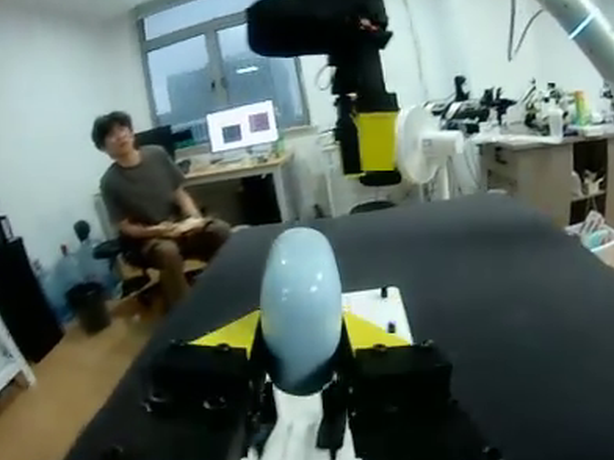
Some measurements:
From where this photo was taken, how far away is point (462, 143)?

44.6 in

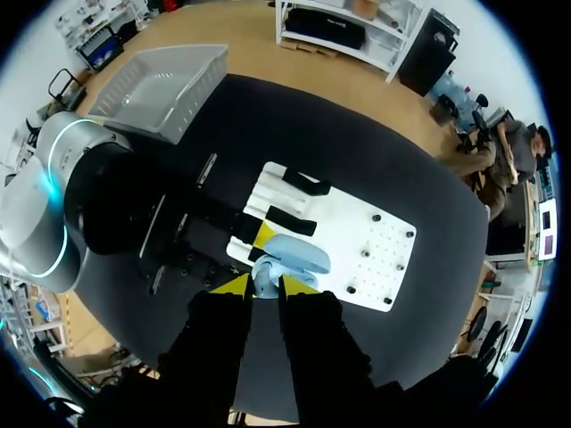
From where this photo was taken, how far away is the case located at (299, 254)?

4.6 in

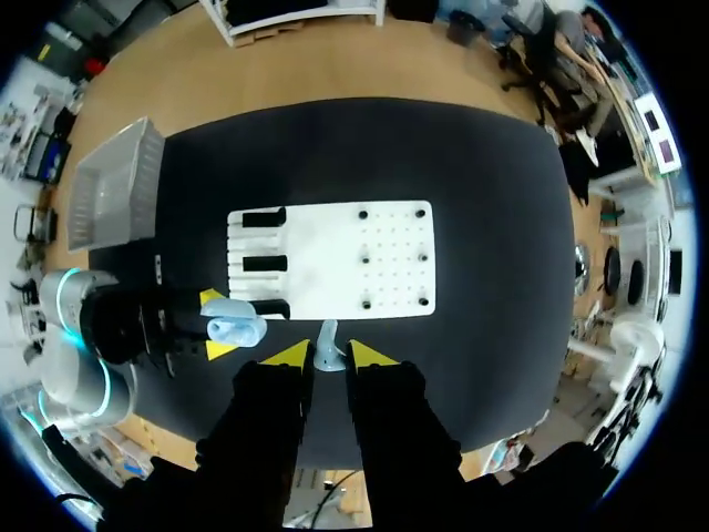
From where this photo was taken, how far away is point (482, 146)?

12.3 in

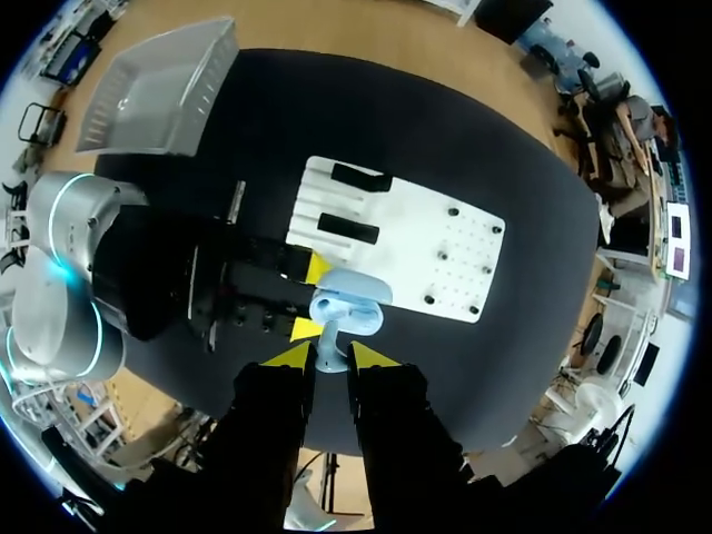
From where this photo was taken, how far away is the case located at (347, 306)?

6.0 in

